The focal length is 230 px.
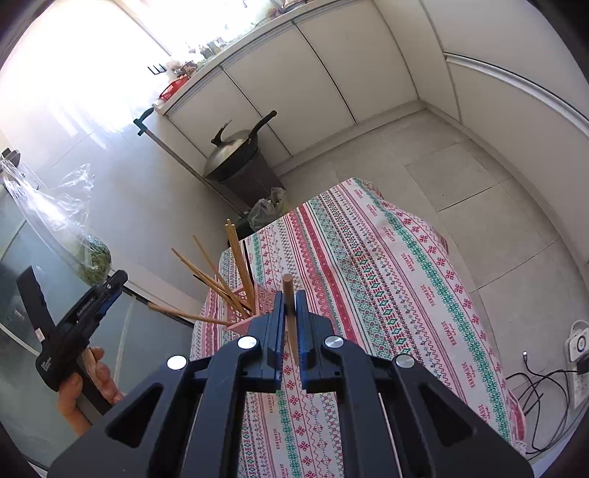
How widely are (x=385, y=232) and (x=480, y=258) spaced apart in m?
0.37

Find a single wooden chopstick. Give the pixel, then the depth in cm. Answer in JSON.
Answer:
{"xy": [289, 305], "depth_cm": 11.7}

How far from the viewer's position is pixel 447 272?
29.8 centimetres

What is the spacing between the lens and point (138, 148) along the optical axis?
74.9 cm

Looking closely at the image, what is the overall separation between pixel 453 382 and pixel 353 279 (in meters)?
0.25

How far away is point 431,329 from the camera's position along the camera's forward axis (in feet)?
0.87

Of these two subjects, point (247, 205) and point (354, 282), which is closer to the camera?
point (354, 282)

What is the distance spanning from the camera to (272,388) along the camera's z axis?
0.07 m

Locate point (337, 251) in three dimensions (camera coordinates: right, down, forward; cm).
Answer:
(9.3, 1.7, 44.0)

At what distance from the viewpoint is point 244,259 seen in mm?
602

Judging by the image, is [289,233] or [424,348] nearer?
[424,348]

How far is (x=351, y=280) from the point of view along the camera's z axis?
39.6cm

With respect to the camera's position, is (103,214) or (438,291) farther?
(103,214)

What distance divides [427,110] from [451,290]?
1.20 m

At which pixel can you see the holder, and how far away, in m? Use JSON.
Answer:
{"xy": [265, 300], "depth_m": 0.378}

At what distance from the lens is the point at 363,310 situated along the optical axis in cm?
35.1

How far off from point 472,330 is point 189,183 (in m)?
1.15

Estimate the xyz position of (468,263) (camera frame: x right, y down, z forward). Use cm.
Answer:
(50.4, 5.9, 49.6)

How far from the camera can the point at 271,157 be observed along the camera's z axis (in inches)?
48.32
